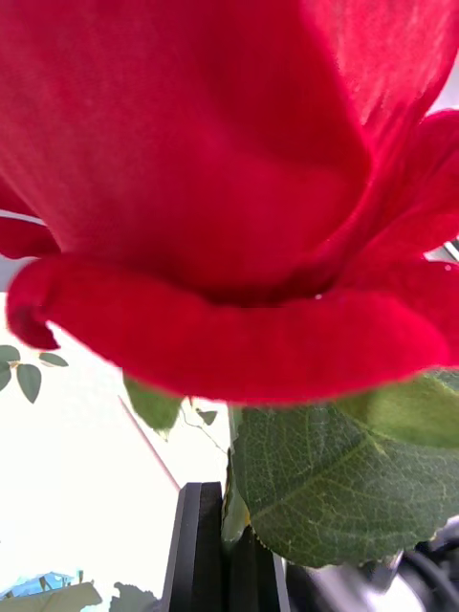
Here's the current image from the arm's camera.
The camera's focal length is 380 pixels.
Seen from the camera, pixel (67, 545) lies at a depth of 42.2 cm.
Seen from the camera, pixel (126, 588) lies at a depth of 44.1 cm.
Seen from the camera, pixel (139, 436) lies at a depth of 60.2 cm.
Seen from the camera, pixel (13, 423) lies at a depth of 46.5 cm.
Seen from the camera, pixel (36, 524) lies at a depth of 41.3 cm.
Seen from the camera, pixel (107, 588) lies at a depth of 42.6 cm.
